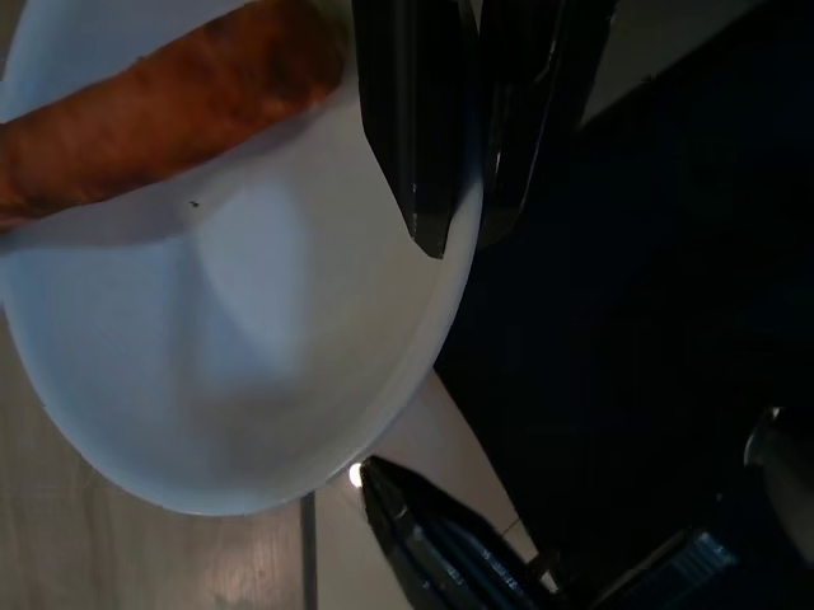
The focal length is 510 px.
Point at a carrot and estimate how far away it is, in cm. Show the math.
Location: (219, 75)
Endpoints: (137, 62), (189, 168)
Apparent span = √((189 - 137)² + (168 - 62)²) = 118 px
Physical span ≈ 2.8 cm
Distance from the camera = focal length × physical span / apparent span = 510 × 2.8 / 118 = 12.1 cm
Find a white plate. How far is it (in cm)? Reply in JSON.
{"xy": [224, 346], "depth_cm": 15.3}
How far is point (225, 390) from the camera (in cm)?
14.6
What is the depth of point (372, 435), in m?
0.09
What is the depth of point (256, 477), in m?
0.12
